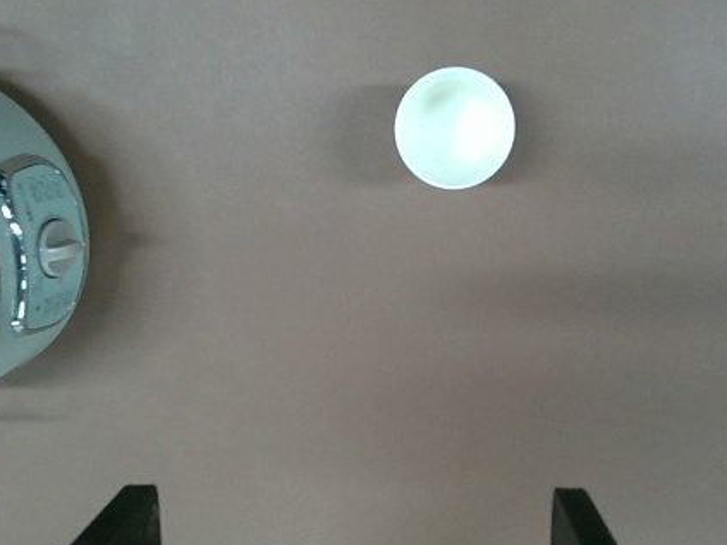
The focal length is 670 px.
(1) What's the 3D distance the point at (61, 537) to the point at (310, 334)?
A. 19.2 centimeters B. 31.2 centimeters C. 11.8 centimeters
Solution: B
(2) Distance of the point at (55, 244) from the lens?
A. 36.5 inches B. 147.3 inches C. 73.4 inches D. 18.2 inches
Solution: D
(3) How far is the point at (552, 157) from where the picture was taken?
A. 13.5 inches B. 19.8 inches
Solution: B
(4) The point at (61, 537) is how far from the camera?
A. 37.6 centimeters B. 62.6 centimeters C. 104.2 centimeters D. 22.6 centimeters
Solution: B
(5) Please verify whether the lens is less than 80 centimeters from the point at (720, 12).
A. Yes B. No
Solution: A
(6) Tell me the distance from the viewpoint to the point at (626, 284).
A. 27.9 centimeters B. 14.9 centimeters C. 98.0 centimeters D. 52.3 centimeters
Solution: D
